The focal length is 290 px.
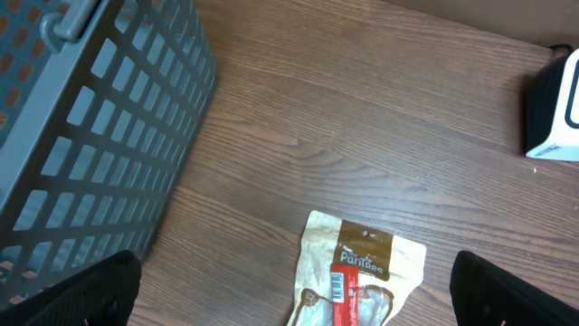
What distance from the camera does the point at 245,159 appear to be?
419 mm

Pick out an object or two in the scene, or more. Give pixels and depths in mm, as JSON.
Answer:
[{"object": "snack bag", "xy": [362, 271], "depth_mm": 355}]

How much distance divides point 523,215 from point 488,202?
0.148 feet

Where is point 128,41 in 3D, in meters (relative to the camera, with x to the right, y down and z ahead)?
(-0.117, -0.088, 0.209)

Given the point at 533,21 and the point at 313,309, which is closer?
the point at 313,309

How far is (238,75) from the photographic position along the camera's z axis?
443 mm

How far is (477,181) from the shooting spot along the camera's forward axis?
0.392 meters

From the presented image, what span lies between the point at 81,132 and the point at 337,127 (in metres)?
0.307

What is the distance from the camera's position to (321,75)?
0.434m

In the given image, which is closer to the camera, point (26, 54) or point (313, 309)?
point (313, 309)

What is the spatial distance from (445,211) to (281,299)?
24.5 cm

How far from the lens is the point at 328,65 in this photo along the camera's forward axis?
1.432 feet

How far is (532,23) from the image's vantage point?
395 millimetres

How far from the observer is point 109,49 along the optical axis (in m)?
0.204

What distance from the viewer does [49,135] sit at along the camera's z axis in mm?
158

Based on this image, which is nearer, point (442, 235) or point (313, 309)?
point (313, 309)

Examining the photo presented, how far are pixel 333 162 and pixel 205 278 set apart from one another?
0.233 m

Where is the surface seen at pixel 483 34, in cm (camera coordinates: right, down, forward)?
(28.4, -19.0, 42.9)
